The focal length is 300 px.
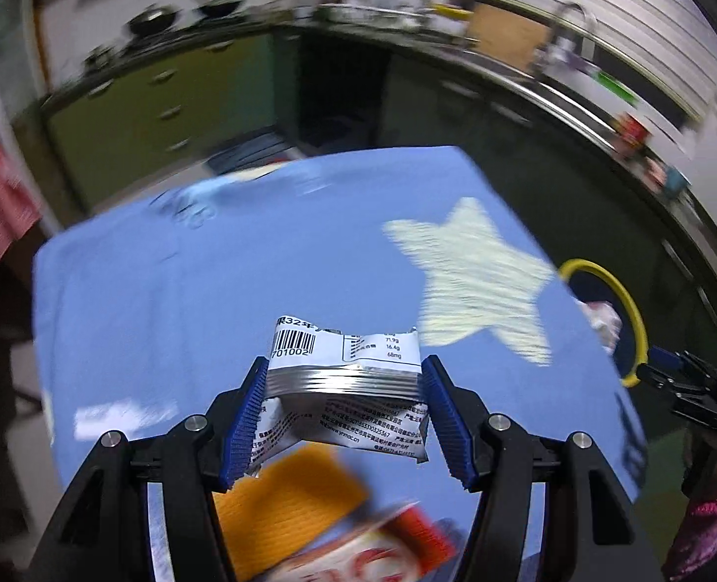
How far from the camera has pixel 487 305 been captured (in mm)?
286

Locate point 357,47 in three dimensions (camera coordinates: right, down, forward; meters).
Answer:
(0.012, -0.935, 0.886)

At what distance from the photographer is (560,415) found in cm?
22.6

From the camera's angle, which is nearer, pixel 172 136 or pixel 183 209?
pixel 183 209

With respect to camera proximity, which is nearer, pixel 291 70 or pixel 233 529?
pixel 233 529

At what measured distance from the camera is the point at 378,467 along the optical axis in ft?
0.64

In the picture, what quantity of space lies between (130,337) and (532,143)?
3.052ft

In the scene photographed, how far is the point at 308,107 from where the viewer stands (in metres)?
1.33

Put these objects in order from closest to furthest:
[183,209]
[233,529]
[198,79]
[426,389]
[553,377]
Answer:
[426,389] → [233,529] → [553,377] → [183,209] → [198,79]

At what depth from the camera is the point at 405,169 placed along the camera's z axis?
37.4cm

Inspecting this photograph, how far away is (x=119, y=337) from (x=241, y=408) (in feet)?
0.79

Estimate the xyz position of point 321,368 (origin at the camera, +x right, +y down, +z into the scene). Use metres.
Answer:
(-0.013, 0.026, 0.100)

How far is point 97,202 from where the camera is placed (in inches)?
45.05

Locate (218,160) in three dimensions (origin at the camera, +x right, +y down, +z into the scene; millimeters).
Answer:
(-798, -755, 1501)

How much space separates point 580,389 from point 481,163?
0.79 meters

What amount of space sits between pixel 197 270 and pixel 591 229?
2.940 ft

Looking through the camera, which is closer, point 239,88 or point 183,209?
point 183,209

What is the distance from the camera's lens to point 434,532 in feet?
0.43

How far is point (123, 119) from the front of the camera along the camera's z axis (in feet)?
3.15

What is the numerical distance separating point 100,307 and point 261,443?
27.5 centimetres

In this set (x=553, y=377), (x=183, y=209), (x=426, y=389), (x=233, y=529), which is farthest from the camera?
(x=183, y=209)

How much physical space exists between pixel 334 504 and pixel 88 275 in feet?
1.12

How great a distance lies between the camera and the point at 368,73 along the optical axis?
93.8cm
